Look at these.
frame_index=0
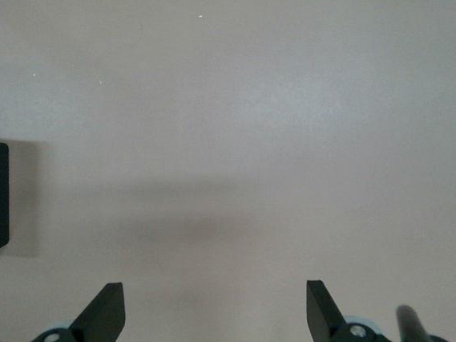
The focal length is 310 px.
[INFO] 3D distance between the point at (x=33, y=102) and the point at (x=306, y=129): 56.3 centimeters
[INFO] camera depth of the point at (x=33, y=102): 65.0 centimeters
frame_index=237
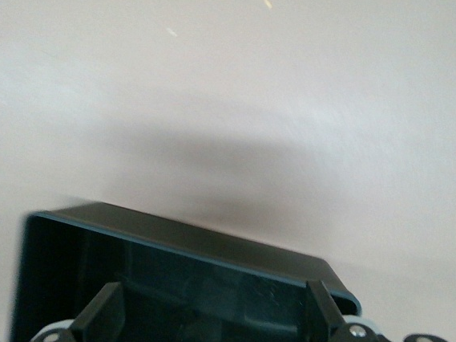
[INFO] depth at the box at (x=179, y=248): 26.5 centimeters
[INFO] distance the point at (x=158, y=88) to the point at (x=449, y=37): 31.9 centimeters
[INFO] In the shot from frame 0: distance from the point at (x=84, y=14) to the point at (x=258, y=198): 51.0 centimeters
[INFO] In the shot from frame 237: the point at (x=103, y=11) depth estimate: 37.4 centimeters
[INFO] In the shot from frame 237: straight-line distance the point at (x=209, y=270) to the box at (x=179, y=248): 12.2 centimeters
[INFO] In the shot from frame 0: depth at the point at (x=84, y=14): 62.4 centimeters
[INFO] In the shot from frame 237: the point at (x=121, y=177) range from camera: 38.9 centimeters
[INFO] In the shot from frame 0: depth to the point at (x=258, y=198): 64.1 centimeters
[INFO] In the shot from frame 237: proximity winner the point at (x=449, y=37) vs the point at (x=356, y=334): The point at (x=356, y=334)
